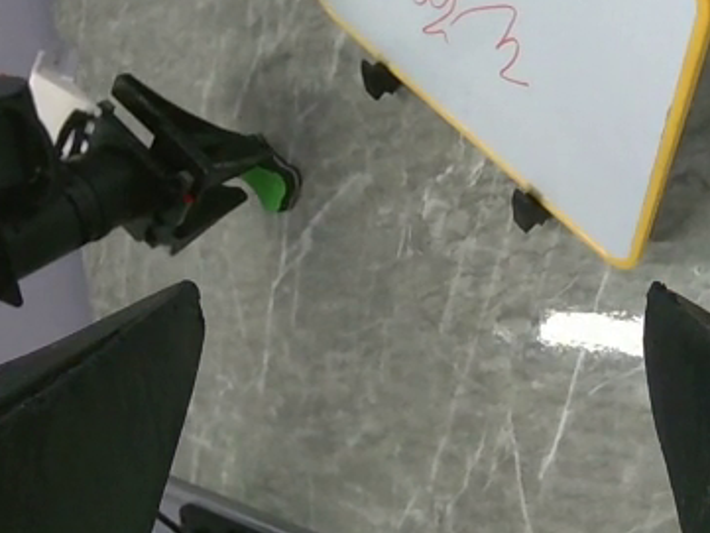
lens-to-pixel (614, 164) distance - 35.3cm
estimated 3D distance, pixel (384, 177) to pixel (20, 423) - 48.3cm
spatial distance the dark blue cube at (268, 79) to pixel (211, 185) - Not in frame
distance camera to the red scribble - 40.3cm
